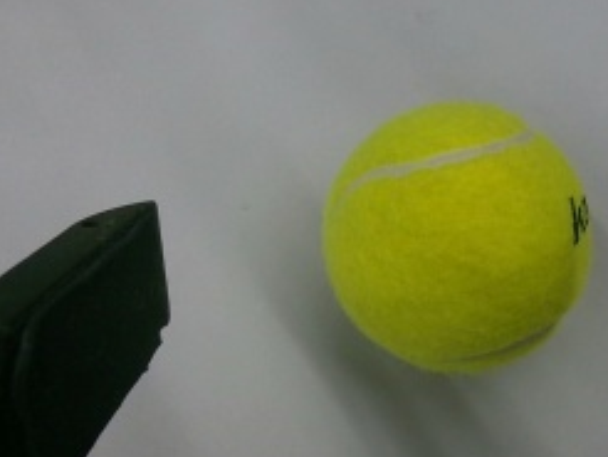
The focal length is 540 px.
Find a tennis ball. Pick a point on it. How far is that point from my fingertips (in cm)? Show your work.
Where the fingertips would meet: pixel (422, 218), depth ≈ 11.2 cm
Tennis ball: pixel (458, 238), depth ≈ 10.5 cm
Forward = object depth − fingertip depth = 10.5 − 11.2 = -0.7 cm
Right of the fingertips ≈ 0.7 cm
Down from the fingertips ≈ 0.4 cm
Distance = √(forward² + right² + down²) = √((-0.7)² + 0.7² + 0.4²) = 1.1 cm
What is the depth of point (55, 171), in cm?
17.7
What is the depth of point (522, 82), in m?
0.191
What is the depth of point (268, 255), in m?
0.168
